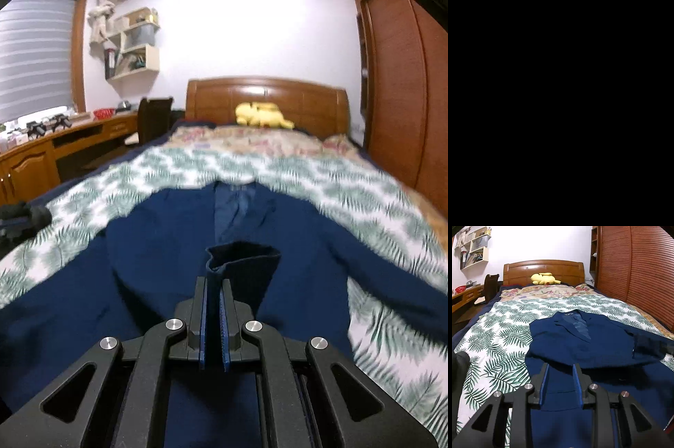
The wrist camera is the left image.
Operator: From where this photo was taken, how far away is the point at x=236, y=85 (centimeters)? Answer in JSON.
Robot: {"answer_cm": 159}
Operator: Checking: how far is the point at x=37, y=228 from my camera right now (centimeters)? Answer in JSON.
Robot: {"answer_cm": 39}
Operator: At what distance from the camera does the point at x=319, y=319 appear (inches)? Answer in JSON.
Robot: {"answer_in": 9}
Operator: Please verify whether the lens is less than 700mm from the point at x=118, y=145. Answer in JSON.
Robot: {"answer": false}
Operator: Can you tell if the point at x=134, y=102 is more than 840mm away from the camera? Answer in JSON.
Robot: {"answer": true}
